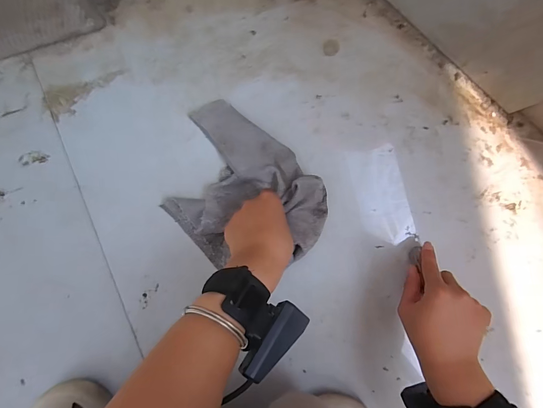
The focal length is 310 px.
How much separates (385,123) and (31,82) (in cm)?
40.7

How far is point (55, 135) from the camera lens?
0.363 metres

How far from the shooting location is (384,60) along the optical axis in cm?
36.6

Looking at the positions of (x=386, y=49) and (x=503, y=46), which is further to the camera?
(x=386, y=49)

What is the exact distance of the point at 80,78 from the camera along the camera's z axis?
0.361 m

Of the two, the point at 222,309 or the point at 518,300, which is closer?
the point at 222,309

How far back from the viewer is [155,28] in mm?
360

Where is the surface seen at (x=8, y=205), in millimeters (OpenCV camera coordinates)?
(-311, 3, 365)

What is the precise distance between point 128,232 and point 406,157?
34.6 centimetres

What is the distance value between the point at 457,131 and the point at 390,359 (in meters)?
0.290

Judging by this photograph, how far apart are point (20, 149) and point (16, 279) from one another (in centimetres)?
15.9

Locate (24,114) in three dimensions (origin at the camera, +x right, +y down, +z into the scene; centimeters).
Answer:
(-28.2, -10.0, 36.1)

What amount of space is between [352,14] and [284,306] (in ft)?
1.053

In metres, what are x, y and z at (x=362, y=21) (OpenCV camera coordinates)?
(0.101, -0.199, 0.364)

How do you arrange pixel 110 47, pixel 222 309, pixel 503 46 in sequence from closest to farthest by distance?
pixel 222 309, pixel 503 46, pixel 110 47

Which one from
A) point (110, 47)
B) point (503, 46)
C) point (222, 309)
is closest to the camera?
point (222, 309)

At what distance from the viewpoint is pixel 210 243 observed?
37.9cm

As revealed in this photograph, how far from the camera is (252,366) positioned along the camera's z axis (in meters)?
0.244

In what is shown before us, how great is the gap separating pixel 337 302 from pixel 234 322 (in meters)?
0.196

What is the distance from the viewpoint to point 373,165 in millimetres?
380

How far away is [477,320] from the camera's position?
0.306 metres

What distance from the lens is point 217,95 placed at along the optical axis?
0.363m

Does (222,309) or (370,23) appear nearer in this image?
(222,309)
